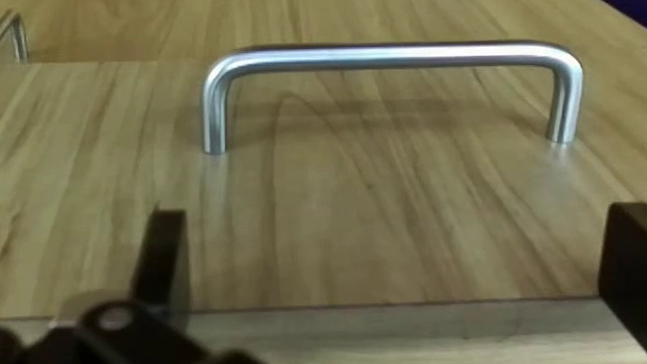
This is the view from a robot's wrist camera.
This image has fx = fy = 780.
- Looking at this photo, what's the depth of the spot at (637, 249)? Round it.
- 0.15 m.
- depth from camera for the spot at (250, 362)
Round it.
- 0.10 m.
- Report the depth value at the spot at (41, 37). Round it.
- 0.48 m.
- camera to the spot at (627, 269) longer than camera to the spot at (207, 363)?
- Yep.
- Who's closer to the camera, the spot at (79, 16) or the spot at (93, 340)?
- The spot at (93, 340).
